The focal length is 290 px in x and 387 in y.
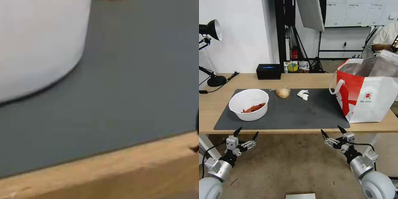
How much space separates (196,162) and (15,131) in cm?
11.3

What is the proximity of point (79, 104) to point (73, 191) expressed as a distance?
64mm

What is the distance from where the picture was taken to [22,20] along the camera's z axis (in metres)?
0.179

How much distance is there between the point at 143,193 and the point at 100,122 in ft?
0.144

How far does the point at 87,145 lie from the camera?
0.176 meters

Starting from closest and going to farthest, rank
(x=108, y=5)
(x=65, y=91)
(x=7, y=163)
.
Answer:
1. (x=7, y=163)
2. (x=65, y=91)
3. (x=108, y=5)

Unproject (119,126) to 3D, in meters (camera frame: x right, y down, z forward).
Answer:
(0.012, 0.013, 0.193)

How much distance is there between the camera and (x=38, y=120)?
19.2cm

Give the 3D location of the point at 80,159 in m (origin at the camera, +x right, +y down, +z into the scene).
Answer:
(-0.011, 0.026, 0.168)

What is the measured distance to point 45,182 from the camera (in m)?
0.153

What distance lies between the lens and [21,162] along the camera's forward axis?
0.161m

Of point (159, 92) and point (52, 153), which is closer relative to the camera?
point (52, 153)

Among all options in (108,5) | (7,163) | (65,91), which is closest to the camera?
(7,163)

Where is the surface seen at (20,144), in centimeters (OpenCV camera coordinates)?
(-4.8, 2.1, 17.2)

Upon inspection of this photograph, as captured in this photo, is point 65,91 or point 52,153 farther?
point 65,91

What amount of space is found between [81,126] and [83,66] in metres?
0.075

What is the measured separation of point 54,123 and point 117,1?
271mm

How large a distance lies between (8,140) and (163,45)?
0.185 metres

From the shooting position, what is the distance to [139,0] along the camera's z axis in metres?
0.431

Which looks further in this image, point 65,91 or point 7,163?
point 65,91

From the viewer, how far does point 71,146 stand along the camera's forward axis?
0.574 ft

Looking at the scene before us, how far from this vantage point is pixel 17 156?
16.4cm

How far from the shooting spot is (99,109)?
20.6 centimetres
